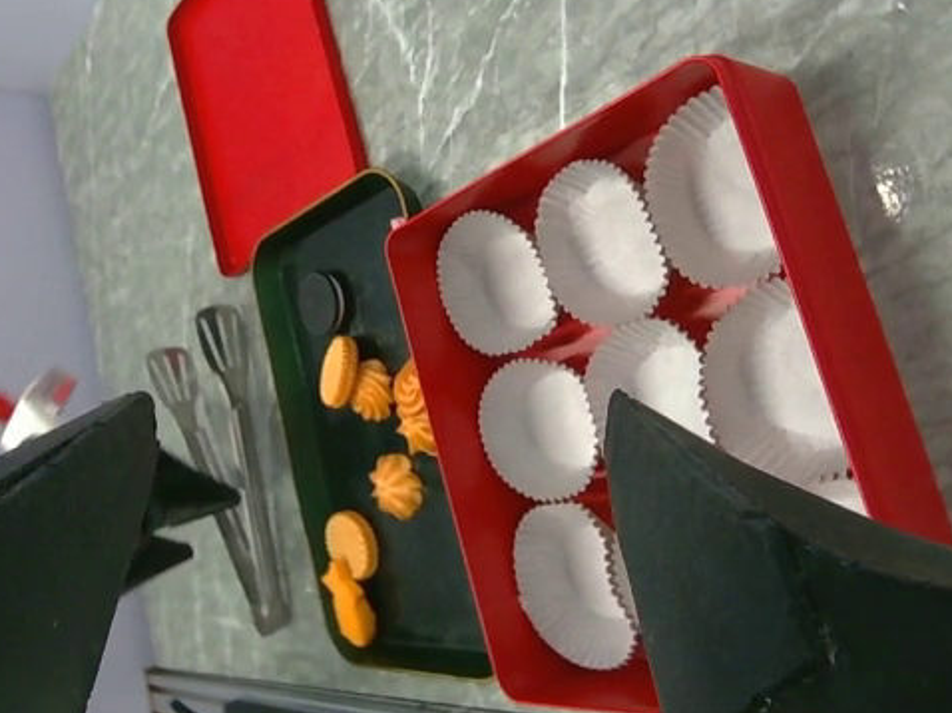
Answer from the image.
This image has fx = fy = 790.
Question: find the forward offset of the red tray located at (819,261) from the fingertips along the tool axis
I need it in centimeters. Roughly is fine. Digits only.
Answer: 12

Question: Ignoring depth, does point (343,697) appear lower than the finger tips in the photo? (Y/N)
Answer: Y.

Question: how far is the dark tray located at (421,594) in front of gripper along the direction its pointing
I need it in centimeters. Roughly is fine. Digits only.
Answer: 11

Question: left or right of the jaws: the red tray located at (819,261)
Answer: right

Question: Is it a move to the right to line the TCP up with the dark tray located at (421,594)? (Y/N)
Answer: Y.

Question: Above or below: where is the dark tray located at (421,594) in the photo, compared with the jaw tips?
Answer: Below.

